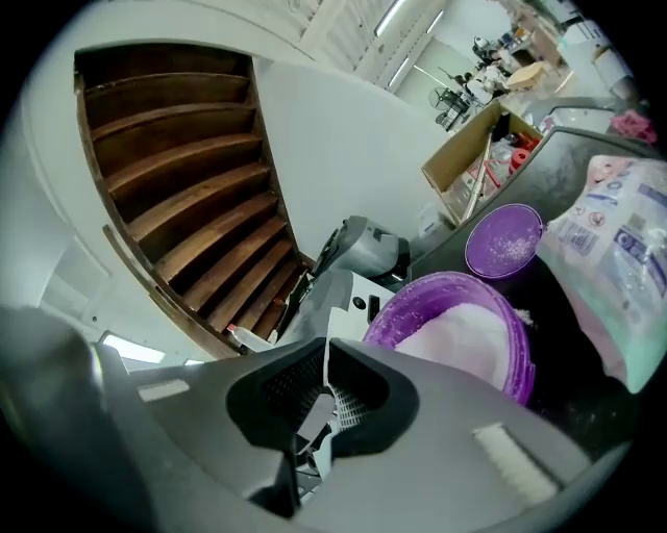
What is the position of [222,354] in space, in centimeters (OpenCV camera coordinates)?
(-91.5, 78.6, 105.8)

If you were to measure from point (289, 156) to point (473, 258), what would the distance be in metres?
1.436

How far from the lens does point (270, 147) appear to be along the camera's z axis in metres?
1.144

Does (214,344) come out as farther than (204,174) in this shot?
Yes

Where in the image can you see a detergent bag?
(614, 272)

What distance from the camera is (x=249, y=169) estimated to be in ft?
3.563

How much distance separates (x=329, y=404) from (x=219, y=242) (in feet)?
3.756

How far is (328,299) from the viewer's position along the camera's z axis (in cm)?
48.8

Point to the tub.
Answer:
[459,334]

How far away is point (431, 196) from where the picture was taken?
1105 mm

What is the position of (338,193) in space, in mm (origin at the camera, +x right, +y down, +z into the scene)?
(62, -593, 1296)

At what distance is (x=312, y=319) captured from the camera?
430 mm

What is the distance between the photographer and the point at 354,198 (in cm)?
128.8

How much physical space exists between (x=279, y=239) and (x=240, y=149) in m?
0.975

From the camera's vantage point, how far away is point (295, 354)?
0.081 m

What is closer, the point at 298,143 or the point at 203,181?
the point at 203,181

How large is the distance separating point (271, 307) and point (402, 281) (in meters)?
1.350

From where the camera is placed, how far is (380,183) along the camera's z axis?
115.8 cm

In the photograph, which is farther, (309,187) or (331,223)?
(331,223)
